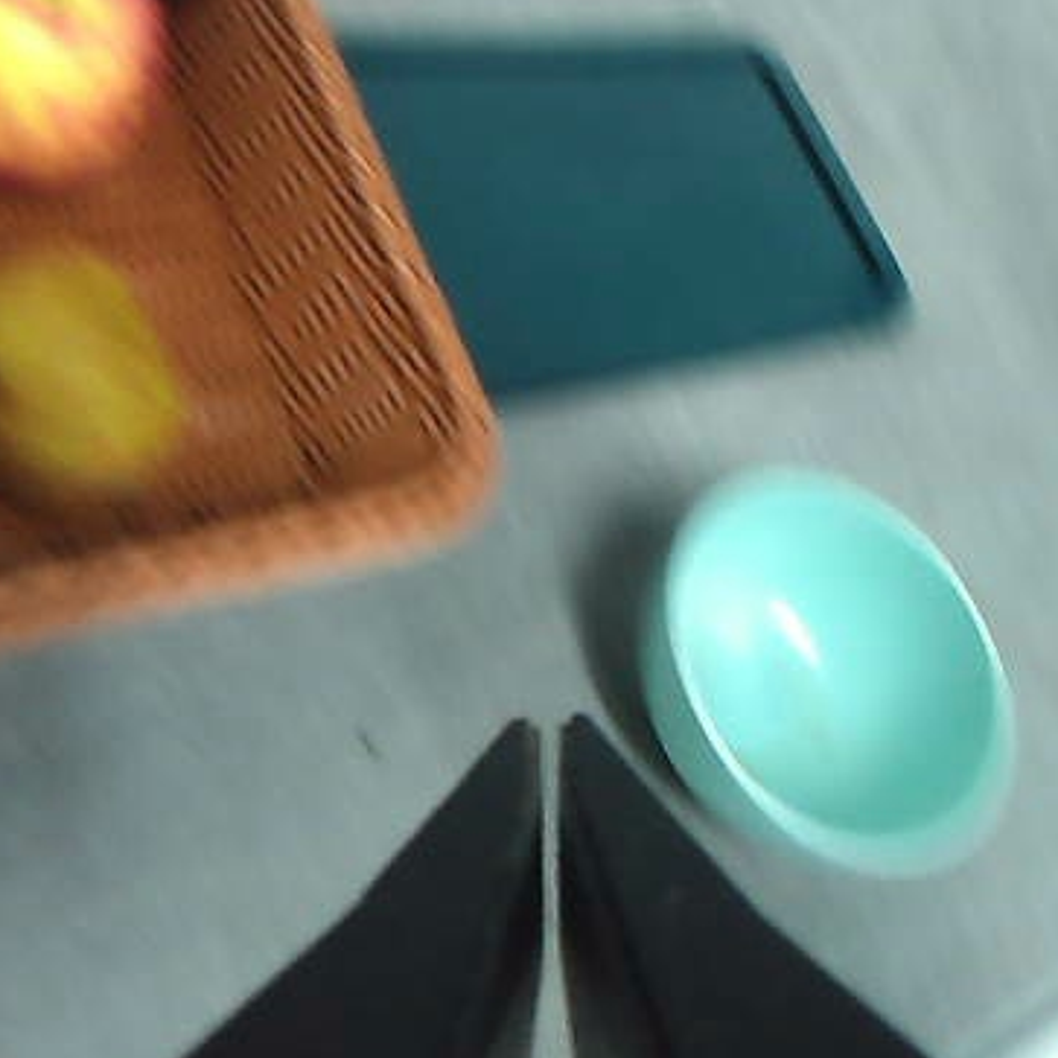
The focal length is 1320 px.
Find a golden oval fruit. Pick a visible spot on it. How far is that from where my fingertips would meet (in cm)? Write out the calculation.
Where the fingertips would meet: at (563, 757), depth ~ 12.3 cm
Golden oval fruit: at (68, 371), depth ~ 32.9 cm
Ahead = object depth - fingertip depth = 32.9 - 12.3 = 20.6 cm
Right of the fingertips ~ -12.1 cm
Down from the fingertips ~ -4.6 cm
Total distance = sqrt(ahead**2 + right**2 + down**2) = sqrt(20.6**2 + (-12.1)**2 + (-4.6)**2) = 24.3 cm
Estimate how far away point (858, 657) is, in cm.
45.8
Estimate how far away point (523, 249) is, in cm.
48.9
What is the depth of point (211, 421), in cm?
39.3
